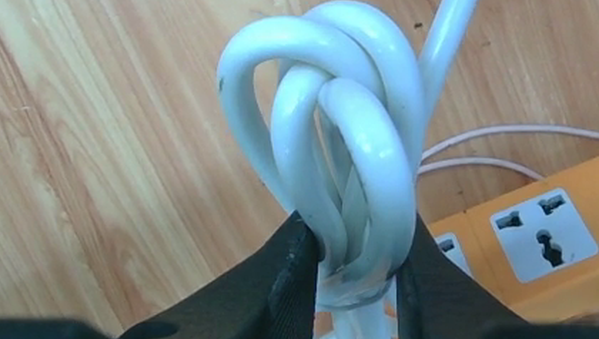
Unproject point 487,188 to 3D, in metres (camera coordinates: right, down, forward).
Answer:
(0.088, 0.009, 0.278)

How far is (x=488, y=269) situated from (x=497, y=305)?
0.16 metres

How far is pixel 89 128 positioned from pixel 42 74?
1.23 inches

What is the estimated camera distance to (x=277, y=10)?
0.900ft

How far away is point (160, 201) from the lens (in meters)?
0.29

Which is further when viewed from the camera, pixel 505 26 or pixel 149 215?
pixel 149 215

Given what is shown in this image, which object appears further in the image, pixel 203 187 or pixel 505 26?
pixel 203 187

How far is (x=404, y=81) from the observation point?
4.52 inches

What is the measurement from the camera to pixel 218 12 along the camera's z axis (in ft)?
0.91

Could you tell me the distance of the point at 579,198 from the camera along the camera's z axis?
0.748ft

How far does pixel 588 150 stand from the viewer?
27.1cm

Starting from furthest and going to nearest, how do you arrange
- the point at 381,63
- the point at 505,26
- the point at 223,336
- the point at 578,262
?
the point at 505,26 → the point at 578,262 → the point at 381,63 → the point at 223,336

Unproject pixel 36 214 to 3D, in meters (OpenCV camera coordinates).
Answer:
(-0.118, 0.020, 0.299)

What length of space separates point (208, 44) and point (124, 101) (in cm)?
4.6

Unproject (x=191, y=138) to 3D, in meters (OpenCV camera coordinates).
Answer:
(-0.047, -0.014, 0.287)

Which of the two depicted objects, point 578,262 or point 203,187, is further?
point 203,187

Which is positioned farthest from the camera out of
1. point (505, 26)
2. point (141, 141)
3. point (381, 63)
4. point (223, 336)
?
point (141, 141)

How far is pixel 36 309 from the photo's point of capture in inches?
12.08

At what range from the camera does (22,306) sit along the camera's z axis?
1.007ft

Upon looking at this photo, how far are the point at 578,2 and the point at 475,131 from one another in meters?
0.07

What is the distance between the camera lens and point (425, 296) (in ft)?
0.29

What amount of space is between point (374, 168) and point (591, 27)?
20.7 centimetres

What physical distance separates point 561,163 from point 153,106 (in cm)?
18.9
